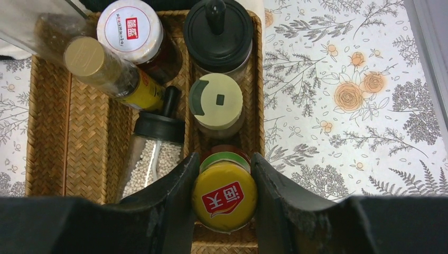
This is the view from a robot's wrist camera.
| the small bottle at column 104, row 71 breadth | 3.0 cm. |
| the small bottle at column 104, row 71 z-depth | 16.0 cm. |
